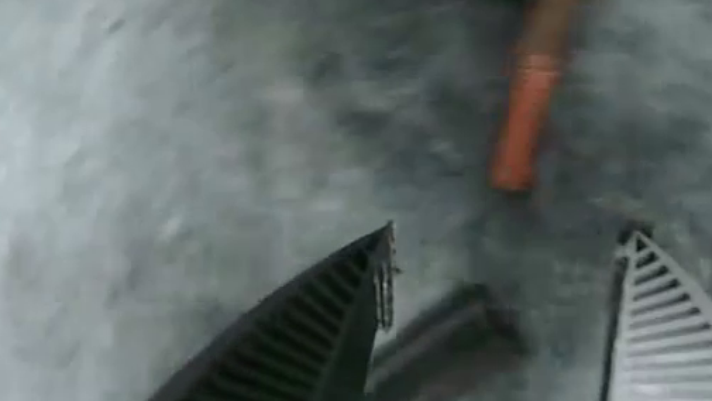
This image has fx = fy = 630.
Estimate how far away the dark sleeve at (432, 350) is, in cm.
13.3
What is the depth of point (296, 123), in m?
0.159
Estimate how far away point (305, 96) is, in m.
0.158
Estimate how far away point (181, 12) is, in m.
0.169
